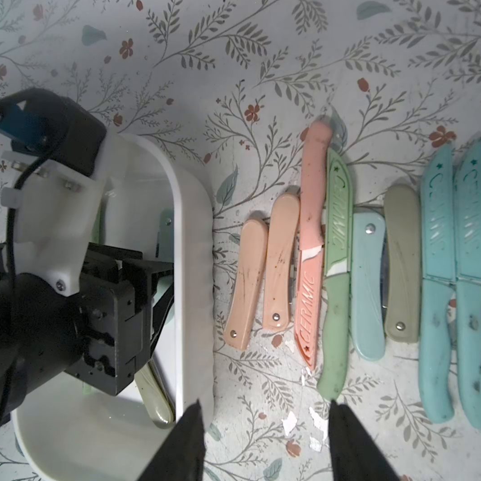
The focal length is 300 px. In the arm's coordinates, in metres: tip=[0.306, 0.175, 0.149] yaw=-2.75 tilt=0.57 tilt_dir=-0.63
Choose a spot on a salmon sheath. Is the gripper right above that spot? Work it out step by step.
Salmon sheath: pixel (308, 311)
Going straight down, the gripper lands at: (330, 326)
Gap right in the image ≈ -0.017 m
Gap up in the image ≈ 0.009 m
Image right, in the arm's axes = (cos(yaw), sin(yaw)) = (cos(-2.75), sin(-2.75)) = (-0.924, -0.382)
Image up, in the arm's axes = (-sin(yaw), cos(yaw)) = (0.382, -0.924)
Move = gap right × image right + gap up × image up = -0.017 × (-0.924, -0.382) + 0.009 × (0.382, -0.924) = (0.019, -0.002) m
Goal = tip + move = (0.306, 0.175) + (0.019, -0.002) = (0.325, 0.173) m
Distance to move = √(0.019² + (-0.002)²) = 0.019 m
Lined up (within 0.02 m)? 0.019 < 0.02, so yes
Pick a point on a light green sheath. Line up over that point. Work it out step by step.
Light green sheath: pixel (338, 218)
Going straight down, the gripper lands at: (330, 326)
Gap right in the image ≈ 0.005 m
Gap up in the image ≈ 0.073 m
Image right, in the arm's axes = (cos(yaw), sin(yaw)) = (cos(-2.75), sin(-2.75)) = (-0.924, -0.382)
Image up, in the arm's axes = (-sin(yaw), cos(yaw)) = (0.382, -0.924)
Move = gap right × image right + gap up × image up = 0.005 × (-0.924, -0.382) + 0.073 × (0.382, -0.924) = (0.023, -0.069) m
Goal = tip + move = (0.306, 0.175) + (0.023, -0.069) = (0.329, 0.106) m
Distance to move = √(0.023² + (-0.069)²) = 0.073 m
Lined up before moving (within 0.02 m)? 0.073 ≥ 0.02, so no
